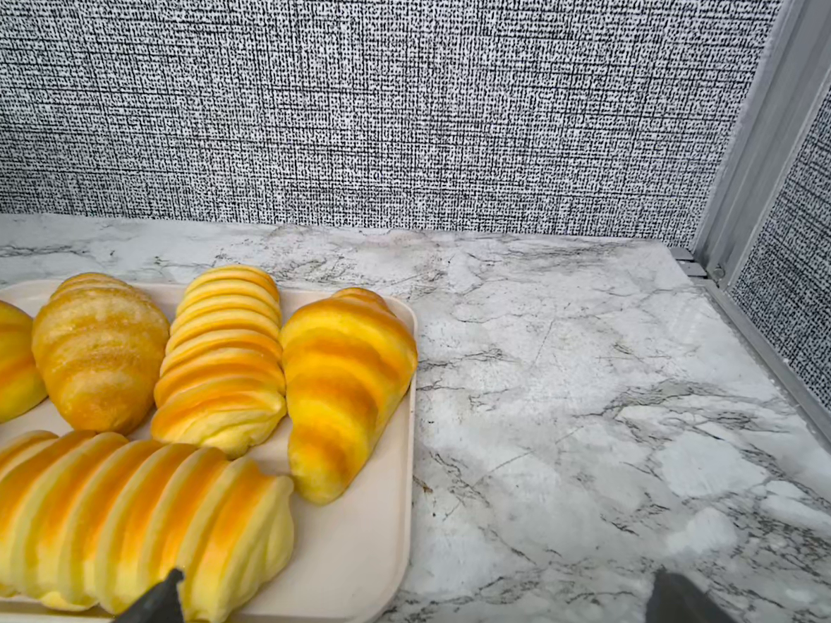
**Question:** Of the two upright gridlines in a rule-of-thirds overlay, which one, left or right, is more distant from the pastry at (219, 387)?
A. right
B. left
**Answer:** A

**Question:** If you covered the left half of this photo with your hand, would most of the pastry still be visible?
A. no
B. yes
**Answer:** A

